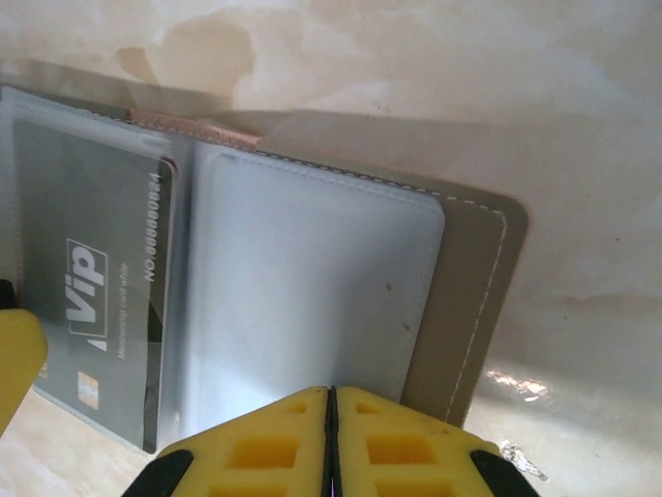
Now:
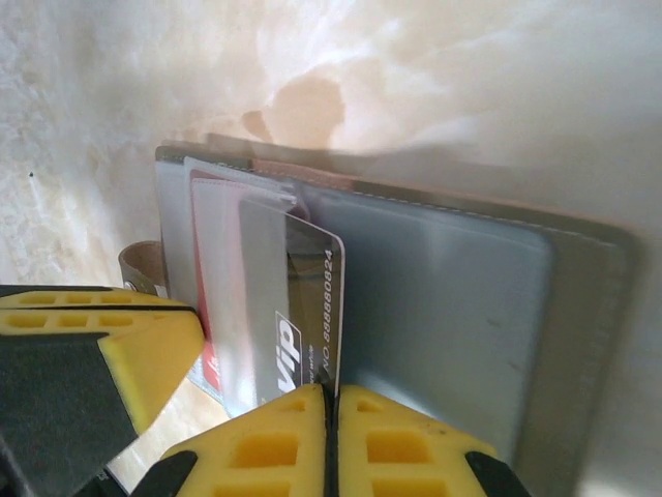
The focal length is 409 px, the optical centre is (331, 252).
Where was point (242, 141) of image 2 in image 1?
[114, 80]
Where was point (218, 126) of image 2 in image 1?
[78, 60]
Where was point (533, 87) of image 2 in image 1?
[444, 62]
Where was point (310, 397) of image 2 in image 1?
on the gripper
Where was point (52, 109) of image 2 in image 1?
out of view
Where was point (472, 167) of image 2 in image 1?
[385, 129]
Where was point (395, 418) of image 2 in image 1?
on the gripper
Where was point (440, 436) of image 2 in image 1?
on the gripper
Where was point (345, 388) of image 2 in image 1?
on the gripper
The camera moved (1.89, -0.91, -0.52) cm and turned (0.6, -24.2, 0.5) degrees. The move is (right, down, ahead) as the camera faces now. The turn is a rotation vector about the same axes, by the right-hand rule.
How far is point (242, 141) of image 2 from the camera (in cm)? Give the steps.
Same point in image 1: (114, 80)
Lens distortion: small
Without the rotation = (114, 80) rotated by (-0.6, 24.2, -0.5) degrees = (303, 105)
Parallax in x = 303 - 242 = 61 px
Pixels from centre = 303 - 331 = -28 px
Depth = (focal length * move right - pixels from centre * move ahead) / parallax = (409 * 1.89 - (-28) * (-0.52)) / 61 = (773.01 - 14.56) / 61 = 758.45 / 61 = 12.4 cm
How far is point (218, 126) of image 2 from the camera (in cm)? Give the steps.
Same point in image 1: (78, 60)
Lens distortion: small
Without the rotation = (78, 60) rotated by (-0.6, 24.2, -0.5) degrees = (276, 93)
Parallax in x = 276 - 218 = 58 px
Pixels from centre = 276 - 331 = -55 px
Depth = (focal length * move right - pixels from centre * move ahead) / parallax = (409 * 1.89 - (-55) * (-0.52)) / 58 = (773.01 - 28.6) / 58 = 744.41 / 58 = 12.8 cm
